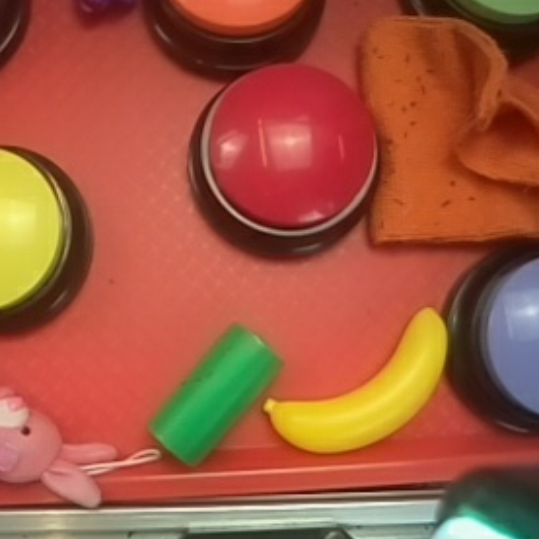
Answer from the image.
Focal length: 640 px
(1) In the photo, does the banana lie right or left of the orange cloth seen at 467,131?
Solution: Left
(2) At a 0.038 meters opening, is the red button narrow enough for the gripper fingers?
Solution: No
(3) Which way, up or down in the image, would the orange cloth seen at 467,131 have to slide to end up at the banana?
Solution: Down
(4) Which way, left or right, should the banana be dragged across the image to reach the cylinder?
Solution: Left
(5) Compared with 0.01 meters, is the cylinder wider?
Solution: Yes
(6) Hey, in this wrist-cam shot, is the orange cloth seen at 467,131 down or up from the cylinder?
Solution: Up
